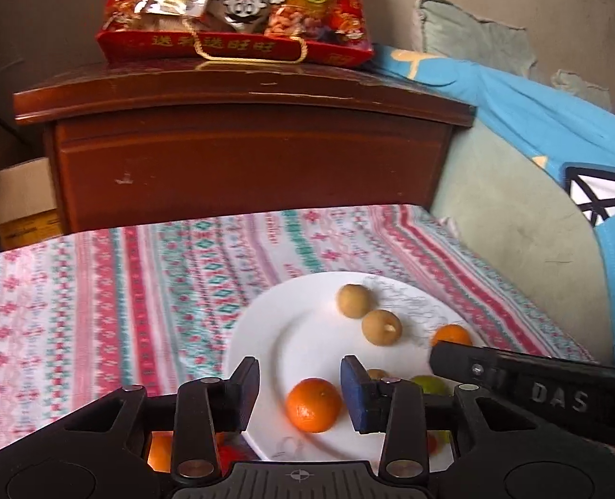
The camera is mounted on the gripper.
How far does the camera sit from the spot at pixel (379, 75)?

51.4 centimeters.

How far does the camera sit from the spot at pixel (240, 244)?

34.0 centimeters.

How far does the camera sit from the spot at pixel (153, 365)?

21.3 centimeters.

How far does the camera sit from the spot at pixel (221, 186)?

33.6 centimeters.

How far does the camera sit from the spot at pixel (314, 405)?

18.1 centimeters.

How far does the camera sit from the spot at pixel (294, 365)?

23.1 centimeters.

